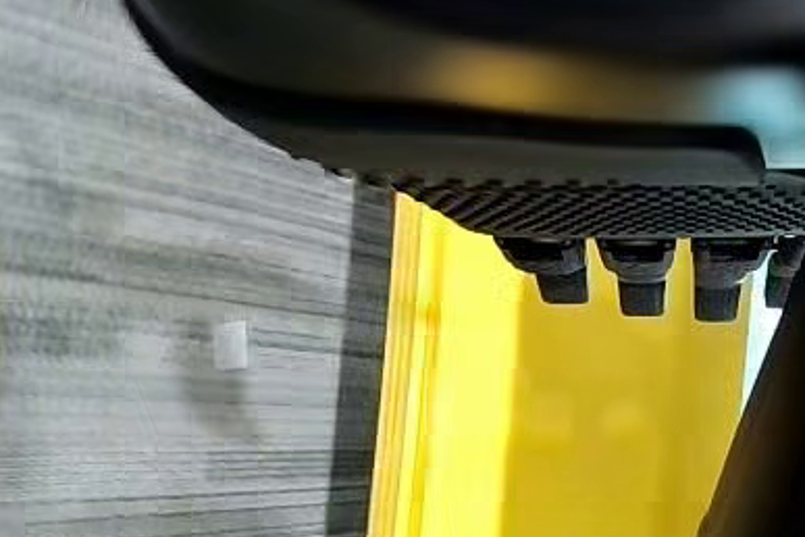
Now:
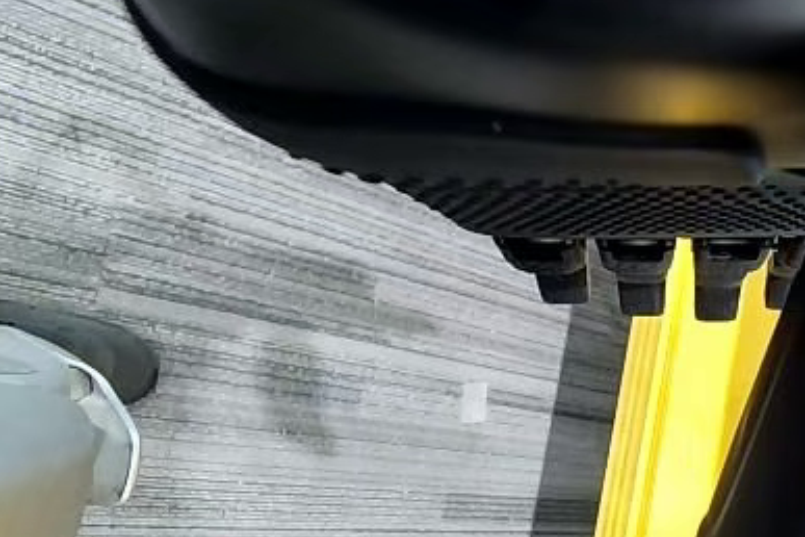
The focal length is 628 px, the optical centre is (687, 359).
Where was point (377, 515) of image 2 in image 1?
[112, 483]
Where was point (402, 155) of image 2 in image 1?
on the gripper
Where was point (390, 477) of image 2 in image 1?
[123, 439]
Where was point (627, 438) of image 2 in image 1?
[403, 372]
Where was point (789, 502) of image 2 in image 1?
on the gripper
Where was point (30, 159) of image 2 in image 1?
out of view
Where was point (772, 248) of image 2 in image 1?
on the gripper
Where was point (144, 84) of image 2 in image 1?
out of view
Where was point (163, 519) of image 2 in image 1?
out of view
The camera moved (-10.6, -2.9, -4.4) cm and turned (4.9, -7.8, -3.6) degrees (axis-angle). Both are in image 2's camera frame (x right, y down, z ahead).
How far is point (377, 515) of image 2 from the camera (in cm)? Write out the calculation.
Match in image 1: (112, 483)
Lens distortion: small
With the camera's turn undone = (112, 483) rotated by (-4.9, 7.8, 3.6) degrees = (237, 493)
Shift in x = 237 - 377 = -140 px
Pixels from centre = 237 - 687 = -450 px
Depth = (focal length × move right - pixels from centre × move ahead) / shift = (628 × (-10.6) - (-450) × (-4.4)) / (-140) = (-6656.8 - 1980) / (-140) = -8636.8 / (-140) = 61.7 cm
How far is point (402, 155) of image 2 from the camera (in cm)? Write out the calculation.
Match in image 1: it moves with the camera, so can't triangulate
Depth ≈ 6.4 cm
